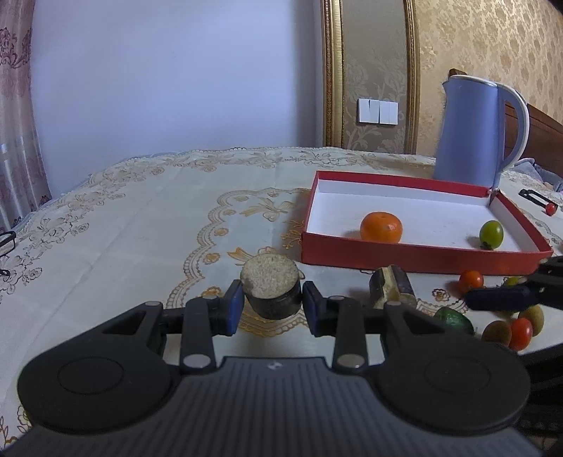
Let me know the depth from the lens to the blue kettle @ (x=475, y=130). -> 35.7 cm or so.
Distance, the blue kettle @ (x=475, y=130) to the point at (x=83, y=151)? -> Somewhere around 127.0 cm.
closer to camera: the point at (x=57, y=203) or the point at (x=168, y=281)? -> The point at (x=168, y=281) is closer.
